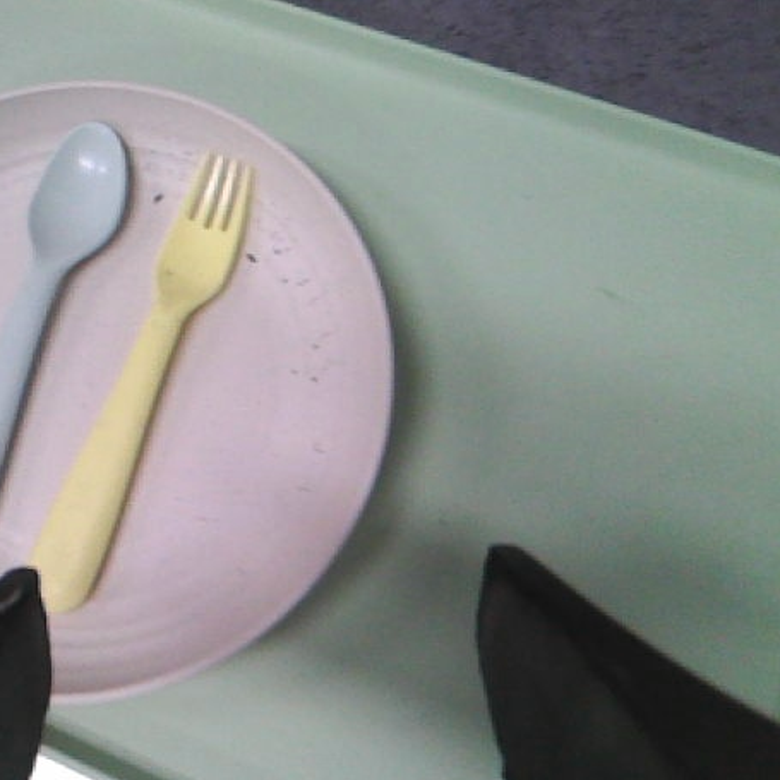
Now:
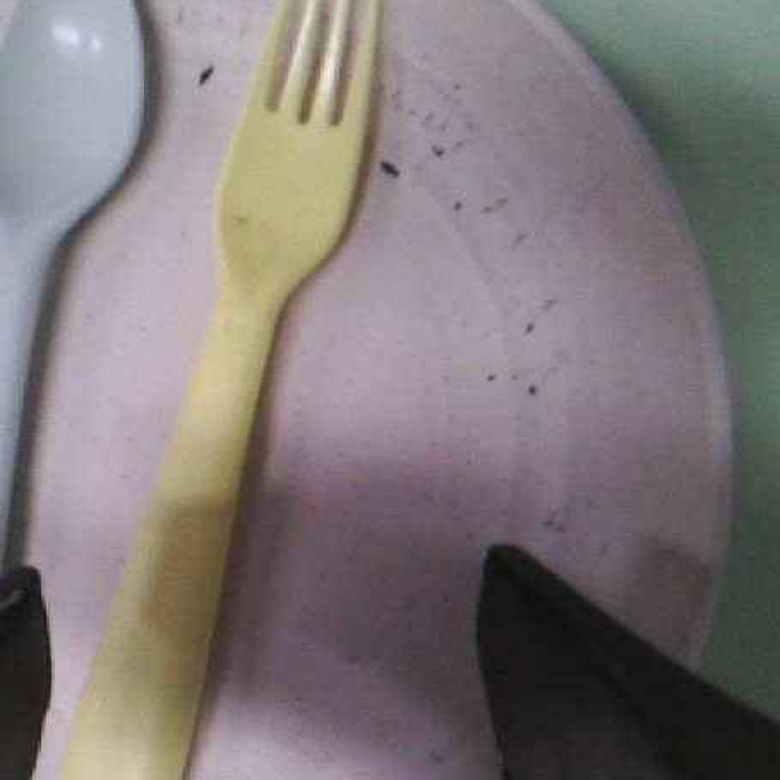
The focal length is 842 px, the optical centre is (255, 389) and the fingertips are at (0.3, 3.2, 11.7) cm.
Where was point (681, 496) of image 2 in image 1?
[372, 426]
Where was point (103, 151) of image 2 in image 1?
[97, 227]
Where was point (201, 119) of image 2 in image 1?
[153, 219]
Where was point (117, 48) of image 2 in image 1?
[112, 176]
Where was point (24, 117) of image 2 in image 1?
[56, 204]
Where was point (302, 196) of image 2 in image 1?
[202, 264]
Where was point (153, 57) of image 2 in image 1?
[131, 184]
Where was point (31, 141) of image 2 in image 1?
[58, 217]
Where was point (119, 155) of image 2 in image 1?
[106, 230]
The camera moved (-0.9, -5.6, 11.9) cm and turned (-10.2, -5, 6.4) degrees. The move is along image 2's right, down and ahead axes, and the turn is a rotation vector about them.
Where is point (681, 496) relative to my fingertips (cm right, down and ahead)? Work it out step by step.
In image 1: (372, 426)
Lens distortion: small
Without the rotation = (372, 426) rotated by (10.2, 5, -6.4) degrees = (445, 257)
Disparity in y = 257 - 496 = -239 px
Pixels from centre = 257 - 389 = -132 px
Depth = (focal length * move down - pixels from centre * move ahead) / disparity = (842 * (-5.6) - (-132) * 11.9) / (-239) = (-4715.2 - (-1570.8)) / (-239) = -3144.4 / (-239) = 13.2 cm
Right of the camera = (x - centre x) * depth / focal length = (681 - 255) * 13.2 / 842 = 6.7 cm
Down from the camera = (y - centre y) * depth / focal length = (496 - 389) * 13.2 / 842 = 1.7 cm
Offset = (right, down, depth) - fingertips = (6.7, 1.7, 13.2) - (0.3, 3.2, 11.7) = (6.4, -1.5, 1.5) cm
Is that point where the fingertips would close? no
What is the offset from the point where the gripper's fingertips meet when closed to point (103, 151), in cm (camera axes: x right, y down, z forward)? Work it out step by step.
In image 1: (97, 227)
Lens distortion: small
Without the rotation = (97, 227) rotated by (10.2, 5, -6.4) degrees = (140, 84)
Disparity in y = 84 - 151 = -67 px
Pixels from centre = 84 - 389 = -305 px
Depth = (focal length * move down - pixels from centre * move ahead) / disparity = (842 * (-5.6) - (-305) * 11.9) / (-67) = (-4715.2 - (-3629.5)) / (-67) = -1085.7 / (-67) = 16.2 cm
Right of the camera = (x - centre x) * depth / focal length = (103 - 255) * 16.2 / 842 = -2.9 cm
Down from the camera = (y - centre y) * depth / focal length = (151 - 389) * 16.2 / 842 = -4.6 cm
Offset = (right, down, depth) - fingertips = (-2.9, -4.6, 16.2) - (0.3, 3.2, 11.7) = (-3.2, -7.8, 4.5) cm
Is that point where the fingertips would close? no
